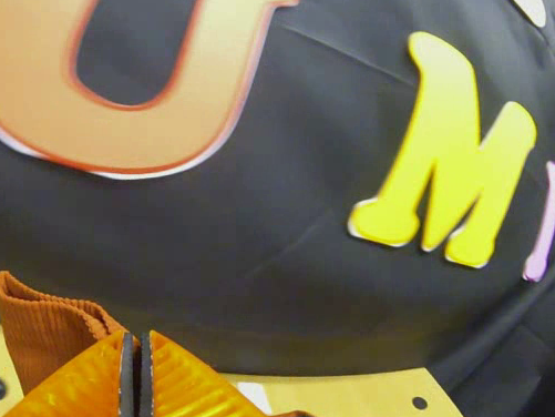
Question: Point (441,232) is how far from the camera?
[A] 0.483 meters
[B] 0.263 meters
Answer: [A] 0.483 meters

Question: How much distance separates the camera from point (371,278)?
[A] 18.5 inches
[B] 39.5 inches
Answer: [A] 18.5 inches

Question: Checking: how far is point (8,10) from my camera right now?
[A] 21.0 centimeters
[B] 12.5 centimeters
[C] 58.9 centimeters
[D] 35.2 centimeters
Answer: [A] 21.0 centimeters

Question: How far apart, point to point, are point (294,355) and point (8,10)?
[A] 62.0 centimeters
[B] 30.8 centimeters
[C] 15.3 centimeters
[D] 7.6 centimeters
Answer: [A] 62.0 centimeters

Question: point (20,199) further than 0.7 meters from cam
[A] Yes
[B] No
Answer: [B] No

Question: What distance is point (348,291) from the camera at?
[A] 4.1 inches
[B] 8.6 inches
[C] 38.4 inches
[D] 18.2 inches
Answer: [D] 18.2 inches

